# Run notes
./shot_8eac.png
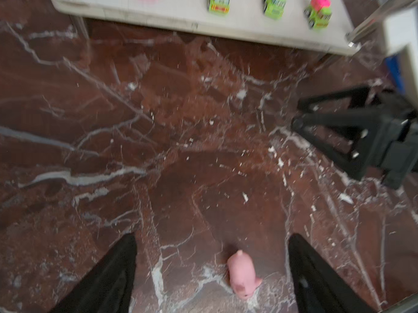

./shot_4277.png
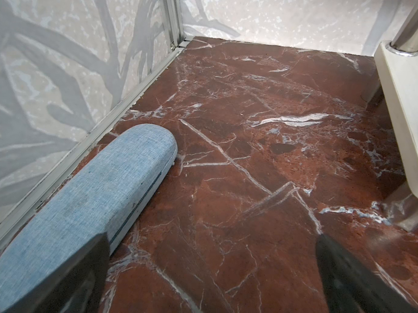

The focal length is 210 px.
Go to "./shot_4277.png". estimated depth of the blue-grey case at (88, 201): 15 centimeters
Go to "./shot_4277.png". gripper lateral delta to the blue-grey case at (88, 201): Left by 9 centimeters
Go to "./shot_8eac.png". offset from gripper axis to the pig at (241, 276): Right by 3 centimeters, then down by 16 centimeters
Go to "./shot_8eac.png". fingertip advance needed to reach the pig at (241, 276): 8 centimeters
